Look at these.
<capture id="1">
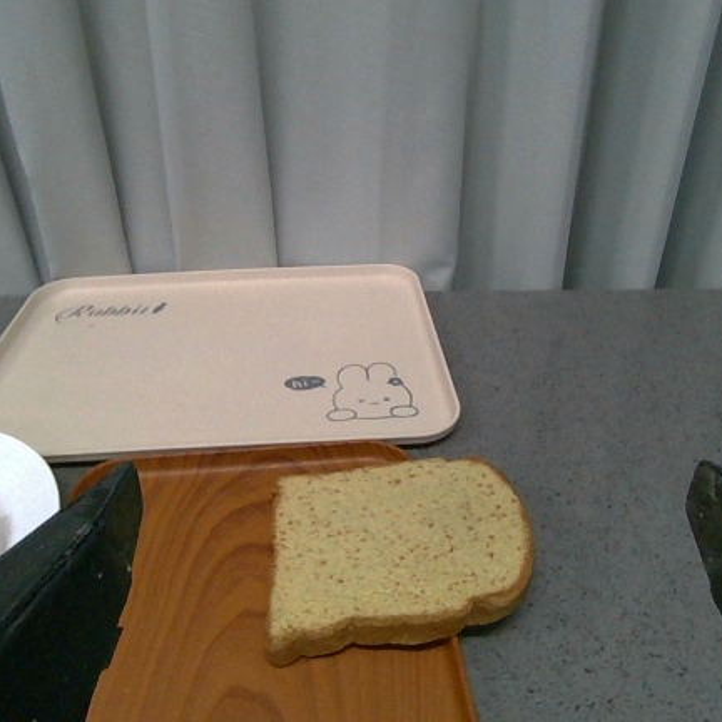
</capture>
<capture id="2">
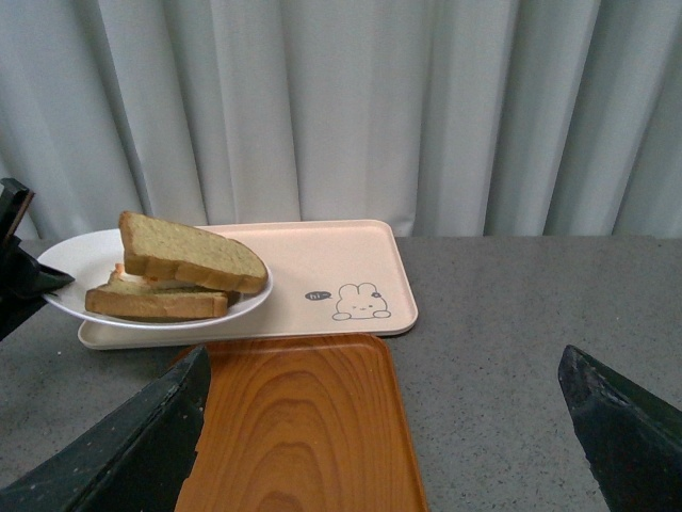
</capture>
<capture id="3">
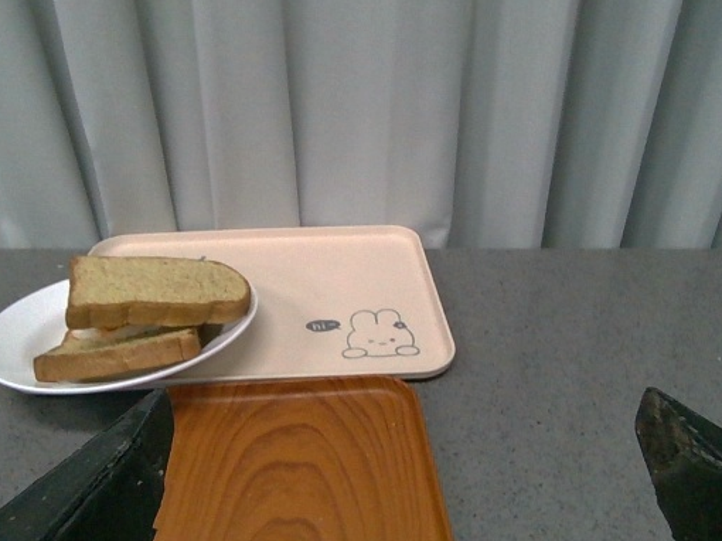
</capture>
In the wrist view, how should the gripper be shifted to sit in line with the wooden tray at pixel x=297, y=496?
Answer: left: 4.1 cm, then down: 24.1 cm
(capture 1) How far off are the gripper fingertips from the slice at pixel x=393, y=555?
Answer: 27.3 cm
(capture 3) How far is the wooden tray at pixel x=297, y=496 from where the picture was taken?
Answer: 36.9 cm
